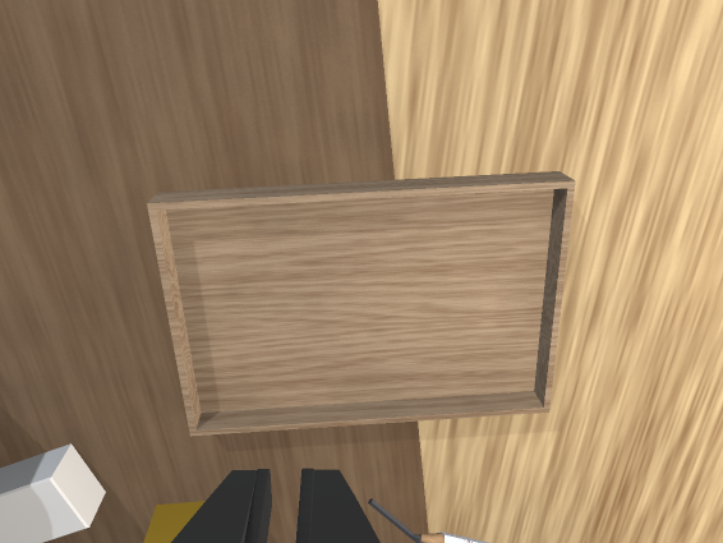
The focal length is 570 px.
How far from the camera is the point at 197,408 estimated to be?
9.72 inches

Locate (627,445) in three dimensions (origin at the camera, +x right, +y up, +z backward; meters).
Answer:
(0.130, -0.085, -0.282)

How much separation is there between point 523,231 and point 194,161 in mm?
131

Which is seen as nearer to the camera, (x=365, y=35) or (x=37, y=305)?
(x=365, y=35)

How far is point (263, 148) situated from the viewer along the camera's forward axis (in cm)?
21.3

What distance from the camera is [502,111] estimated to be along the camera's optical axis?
21.5cm

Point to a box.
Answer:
(18, 507)

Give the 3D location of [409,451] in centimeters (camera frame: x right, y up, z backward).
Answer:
(2.3, -8.6, -27.3)

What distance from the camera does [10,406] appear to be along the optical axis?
9.81 inches

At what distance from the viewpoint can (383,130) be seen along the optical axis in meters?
0.21

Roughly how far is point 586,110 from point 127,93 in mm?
169

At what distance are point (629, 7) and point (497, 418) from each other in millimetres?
179

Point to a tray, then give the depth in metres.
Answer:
(364, 299), 0.237 metres

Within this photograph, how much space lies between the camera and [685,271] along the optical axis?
0.25m

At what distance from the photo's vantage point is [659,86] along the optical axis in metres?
0.21

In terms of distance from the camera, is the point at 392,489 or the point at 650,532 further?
the point at 650,532

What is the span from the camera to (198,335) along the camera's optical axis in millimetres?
238

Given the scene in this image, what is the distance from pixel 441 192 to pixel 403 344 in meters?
0.07
